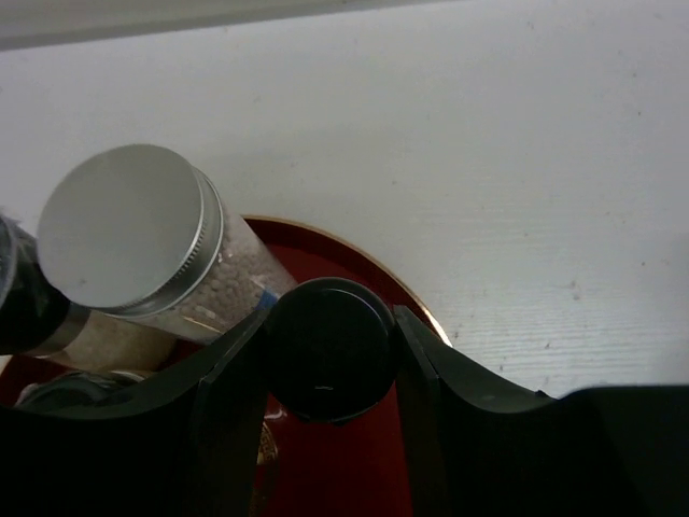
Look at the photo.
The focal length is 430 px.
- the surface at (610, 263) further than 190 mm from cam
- Yep
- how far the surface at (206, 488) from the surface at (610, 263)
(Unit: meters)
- 0.264 m or so.
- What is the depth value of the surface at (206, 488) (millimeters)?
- Estimated at 80 mm.
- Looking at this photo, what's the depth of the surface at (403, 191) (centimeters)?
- 29.1 cm, roughly.
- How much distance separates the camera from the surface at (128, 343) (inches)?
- About 9.2 in from the camera.
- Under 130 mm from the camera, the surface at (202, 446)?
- Yep
